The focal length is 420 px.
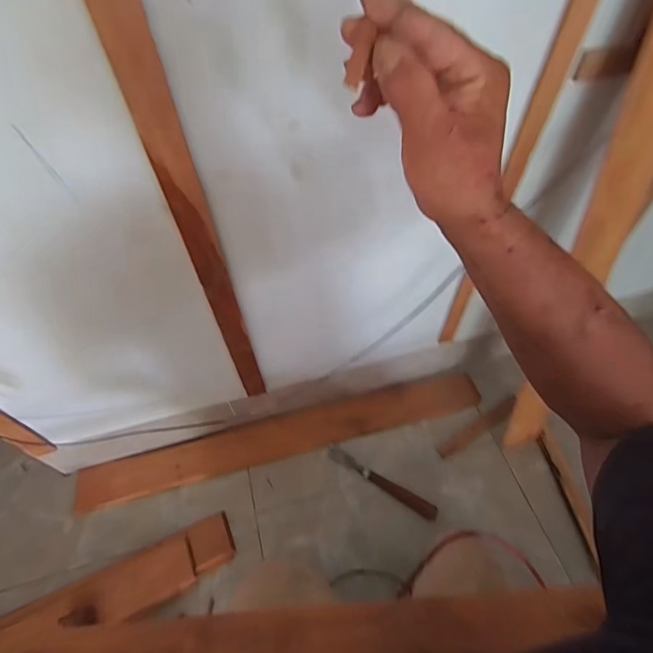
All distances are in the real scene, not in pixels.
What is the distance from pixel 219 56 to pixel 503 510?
100.3 cm

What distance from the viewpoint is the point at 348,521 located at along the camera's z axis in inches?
36.00

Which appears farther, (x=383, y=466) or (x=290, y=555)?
(x=383, y=466)

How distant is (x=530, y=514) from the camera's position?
93.3cm

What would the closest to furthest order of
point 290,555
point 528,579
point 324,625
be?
point 324,625
point 528,579
point 290,555

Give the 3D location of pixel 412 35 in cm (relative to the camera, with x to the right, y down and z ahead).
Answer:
(5.0, -17.0, 24.4)

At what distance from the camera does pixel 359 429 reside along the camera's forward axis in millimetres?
1019

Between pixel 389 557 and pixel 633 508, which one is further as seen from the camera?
pixel 389 557

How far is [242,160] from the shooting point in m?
0.51

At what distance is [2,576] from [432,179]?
1150mm

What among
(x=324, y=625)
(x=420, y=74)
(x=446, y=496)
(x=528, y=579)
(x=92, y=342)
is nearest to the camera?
(x=420, y=74)

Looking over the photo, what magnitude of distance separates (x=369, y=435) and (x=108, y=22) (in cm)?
90.8

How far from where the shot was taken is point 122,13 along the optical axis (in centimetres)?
36.2

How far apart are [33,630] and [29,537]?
26.4cm

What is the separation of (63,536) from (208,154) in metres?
0.92

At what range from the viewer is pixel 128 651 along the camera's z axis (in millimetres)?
576

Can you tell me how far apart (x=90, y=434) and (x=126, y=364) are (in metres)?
0.27

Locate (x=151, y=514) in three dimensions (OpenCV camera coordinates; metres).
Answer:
(-0.393, 0.421, 0.937)

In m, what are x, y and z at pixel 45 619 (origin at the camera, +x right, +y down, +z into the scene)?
(-0.510, 0.532, 0.759)

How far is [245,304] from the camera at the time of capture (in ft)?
2.52

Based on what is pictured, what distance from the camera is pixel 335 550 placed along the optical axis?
0.88m

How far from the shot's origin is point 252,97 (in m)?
0.46

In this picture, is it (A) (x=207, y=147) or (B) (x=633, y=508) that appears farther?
(A) (x=207, y=147)
